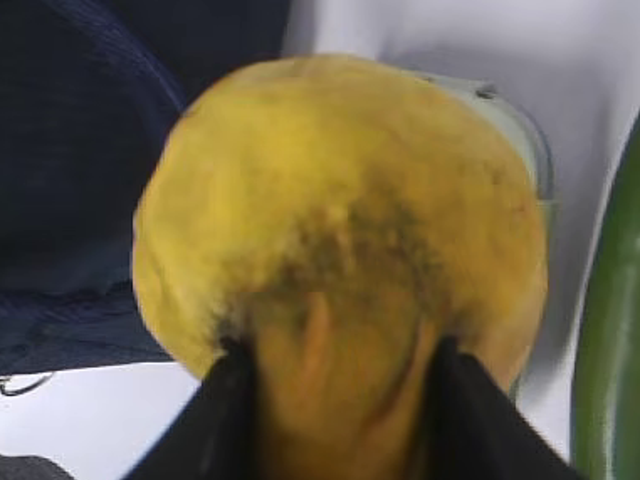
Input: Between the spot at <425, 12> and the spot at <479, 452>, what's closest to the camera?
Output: spot at <479, 452>
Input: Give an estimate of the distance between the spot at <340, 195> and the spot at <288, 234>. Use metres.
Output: 0.009
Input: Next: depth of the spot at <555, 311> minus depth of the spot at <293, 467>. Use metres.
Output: 0.218
